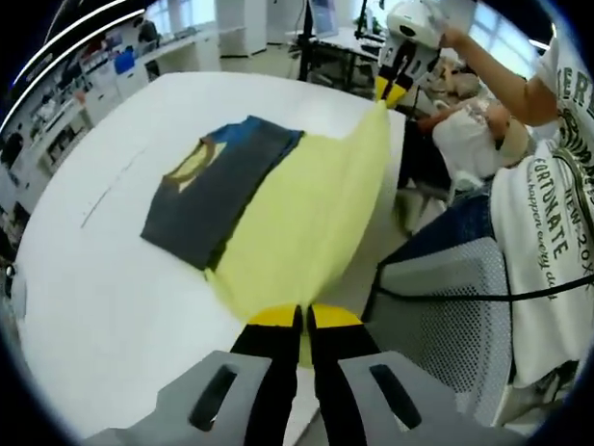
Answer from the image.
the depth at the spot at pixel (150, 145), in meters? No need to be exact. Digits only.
0.39
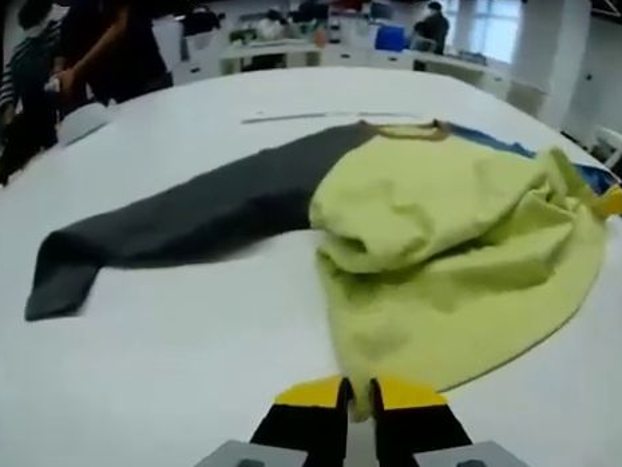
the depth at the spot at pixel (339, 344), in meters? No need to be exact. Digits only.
0.14
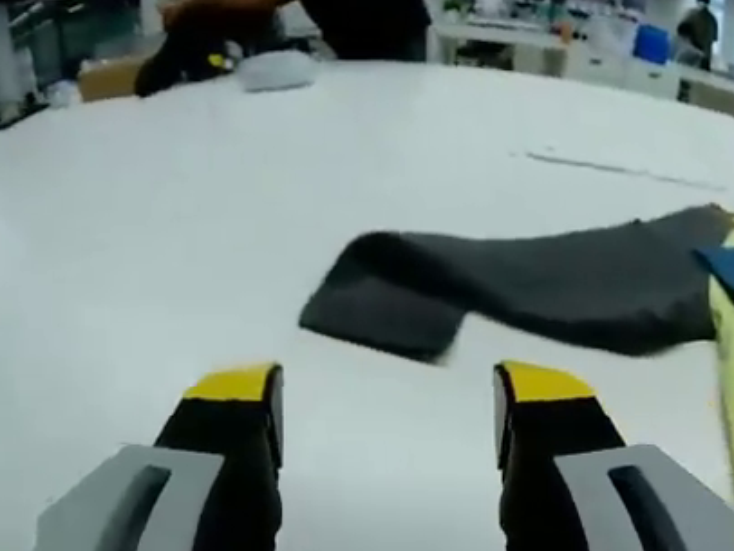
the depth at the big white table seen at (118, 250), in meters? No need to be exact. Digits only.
0.28
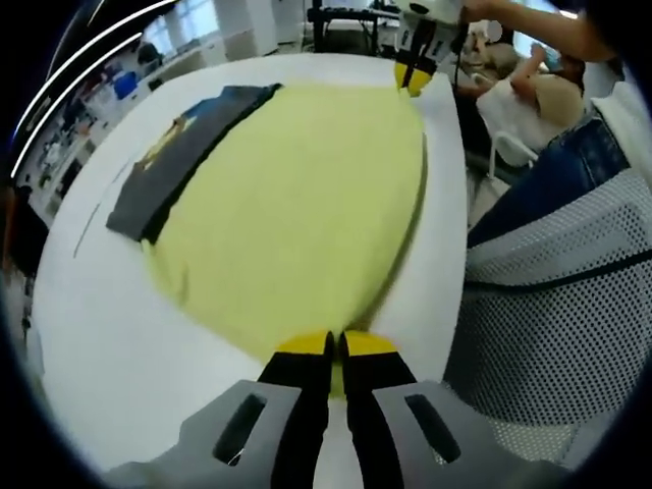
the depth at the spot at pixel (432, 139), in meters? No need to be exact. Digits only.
0.23
